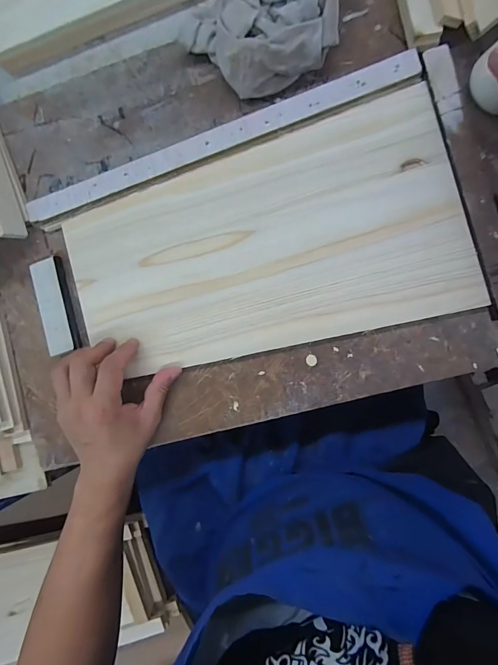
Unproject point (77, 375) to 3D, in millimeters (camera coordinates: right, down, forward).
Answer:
(-170, 43, 329)

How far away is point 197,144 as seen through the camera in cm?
36.5

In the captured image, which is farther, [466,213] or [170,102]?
[170,102]

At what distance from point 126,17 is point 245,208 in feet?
0.945

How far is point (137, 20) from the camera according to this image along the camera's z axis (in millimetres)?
406

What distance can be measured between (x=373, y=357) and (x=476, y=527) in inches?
9.25

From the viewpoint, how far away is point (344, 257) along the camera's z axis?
1.166ft

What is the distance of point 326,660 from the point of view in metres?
0.227

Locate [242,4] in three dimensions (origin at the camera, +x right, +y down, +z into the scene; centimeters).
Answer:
(-0.6, -32.2, 32.7)

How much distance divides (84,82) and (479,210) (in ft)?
1.553

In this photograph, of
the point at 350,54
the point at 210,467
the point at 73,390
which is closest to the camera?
the point at 73,390

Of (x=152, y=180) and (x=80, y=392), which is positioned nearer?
(x=80, y=392)

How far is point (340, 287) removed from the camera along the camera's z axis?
0.355 metres

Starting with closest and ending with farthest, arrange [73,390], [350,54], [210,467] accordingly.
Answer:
[73,390]
[350,54]
[210,467]

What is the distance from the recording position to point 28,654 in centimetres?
30.5

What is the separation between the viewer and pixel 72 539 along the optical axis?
0.331 metres

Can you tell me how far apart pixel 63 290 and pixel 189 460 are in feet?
0.938

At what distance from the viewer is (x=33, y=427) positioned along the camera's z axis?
1.323ft

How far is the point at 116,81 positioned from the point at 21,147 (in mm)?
144

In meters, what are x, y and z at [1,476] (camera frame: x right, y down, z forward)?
(-0.303, 0.176, 0.406)

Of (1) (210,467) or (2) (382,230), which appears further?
(1) (210,467)

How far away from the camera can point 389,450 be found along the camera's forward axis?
1.412ft

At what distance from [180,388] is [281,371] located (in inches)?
4.60
